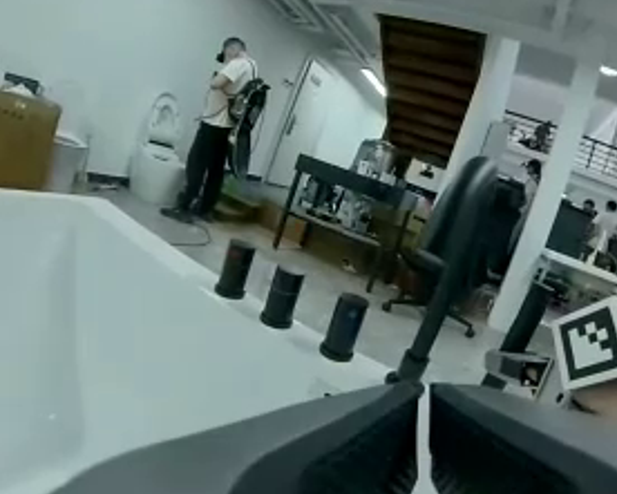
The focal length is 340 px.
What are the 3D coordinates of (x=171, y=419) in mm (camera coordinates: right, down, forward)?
(-244, 287, 563)

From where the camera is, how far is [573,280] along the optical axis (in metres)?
2.21

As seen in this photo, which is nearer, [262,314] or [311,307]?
[262,314]

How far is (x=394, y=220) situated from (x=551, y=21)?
2418 millimetres

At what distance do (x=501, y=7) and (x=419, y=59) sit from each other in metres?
1.35

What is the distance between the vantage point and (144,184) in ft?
10.93

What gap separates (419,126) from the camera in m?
4.61

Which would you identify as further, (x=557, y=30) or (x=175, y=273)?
(x=557, y=30)

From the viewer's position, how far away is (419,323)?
2303 mm

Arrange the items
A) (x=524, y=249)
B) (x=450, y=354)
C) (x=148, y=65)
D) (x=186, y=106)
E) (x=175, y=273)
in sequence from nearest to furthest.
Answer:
(x=175, y=273) < (x=450, y=354) < (x=524, y=249) < (x=148, y=65) < (x=186, y=106)

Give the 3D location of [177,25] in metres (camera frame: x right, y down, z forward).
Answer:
(-1.451, -2.166, 3.123)

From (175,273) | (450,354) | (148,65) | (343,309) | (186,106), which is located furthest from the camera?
(186,106)

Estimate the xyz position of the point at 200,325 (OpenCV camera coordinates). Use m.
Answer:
(-0.168, 0.119, 0.535)

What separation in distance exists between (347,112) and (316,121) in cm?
52.2

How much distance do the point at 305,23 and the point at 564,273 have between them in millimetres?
4382

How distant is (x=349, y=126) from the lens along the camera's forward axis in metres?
5.14

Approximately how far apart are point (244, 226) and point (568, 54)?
3.65 m

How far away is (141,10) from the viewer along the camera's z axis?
2772 mm

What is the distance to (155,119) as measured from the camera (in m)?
3.38

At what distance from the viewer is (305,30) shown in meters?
4.48

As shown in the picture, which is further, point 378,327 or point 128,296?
point 378,327

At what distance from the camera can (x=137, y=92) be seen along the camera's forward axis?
124.59 inches

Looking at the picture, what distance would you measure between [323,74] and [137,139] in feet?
9.51
